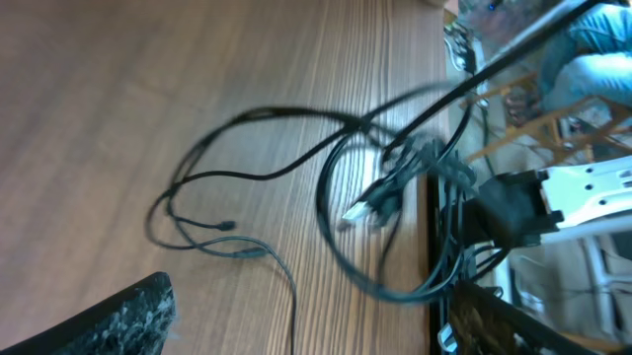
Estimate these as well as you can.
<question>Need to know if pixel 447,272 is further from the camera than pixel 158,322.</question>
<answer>yes</answer>
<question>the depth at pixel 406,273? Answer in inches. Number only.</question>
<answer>17.5</answer>
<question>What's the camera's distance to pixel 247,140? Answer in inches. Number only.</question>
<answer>16.1</answer>
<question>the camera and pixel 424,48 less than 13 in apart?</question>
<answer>no</answer>
